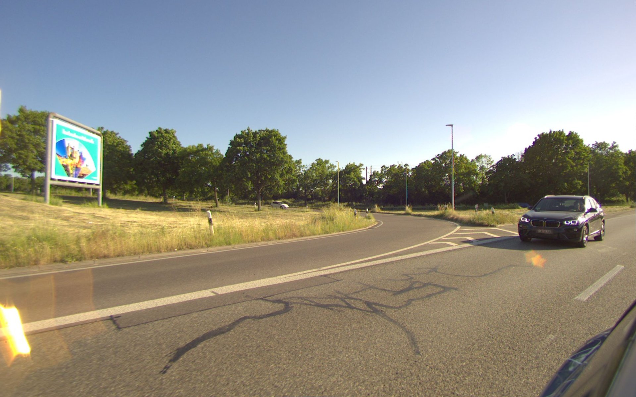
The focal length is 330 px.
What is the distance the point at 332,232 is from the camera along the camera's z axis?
1601 cm

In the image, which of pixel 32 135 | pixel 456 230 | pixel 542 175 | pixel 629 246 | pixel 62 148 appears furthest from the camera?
pixel 542 175

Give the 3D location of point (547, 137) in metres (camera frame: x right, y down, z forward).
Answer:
(51.68, -12.32, 72.88)

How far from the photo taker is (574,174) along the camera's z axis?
73.8 metres

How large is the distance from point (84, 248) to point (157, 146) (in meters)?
61.7

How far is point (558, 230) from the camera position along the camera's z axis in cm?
1028

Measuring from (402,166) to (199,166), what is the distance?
45.1 meters

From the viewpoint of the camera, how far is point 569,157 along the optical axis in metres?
68.5

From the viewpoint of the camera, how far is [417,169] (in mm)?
75760

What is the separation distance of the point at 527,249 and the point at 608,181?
300ft

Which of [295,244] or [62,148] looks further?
[62,148]

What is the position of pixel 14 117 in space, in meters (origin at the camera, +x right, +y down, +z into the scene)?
(-49.84, -12.31, 54.73)

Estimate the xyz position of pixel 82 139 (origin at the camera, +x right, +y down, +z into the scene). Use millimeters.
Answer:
(-23055, -5276, 32782)

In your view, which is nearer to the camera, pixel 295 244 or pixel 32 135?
pixel 295 244

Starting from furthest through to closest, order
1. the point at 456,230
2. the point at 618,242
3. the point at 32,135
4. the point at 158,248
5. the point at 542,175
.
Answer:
the point at 542,175, the point at 32,135, the point at 456,230, the point at 618,242, the point at 158,248

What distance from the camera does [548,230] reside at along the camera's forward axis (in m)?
10.8

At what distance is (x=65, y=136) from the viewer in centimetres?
3012

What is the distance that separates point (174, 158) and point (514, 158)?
7233 centimetres

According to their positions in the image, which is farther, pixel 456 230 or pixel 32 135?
pixel 32 135

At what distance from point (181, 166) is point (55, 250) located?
178 ft

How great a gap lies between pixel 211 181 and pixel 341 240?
1942 inches

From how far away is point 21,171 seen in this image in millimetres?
57582

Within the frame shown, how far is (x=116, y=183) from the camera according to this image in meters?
78.3
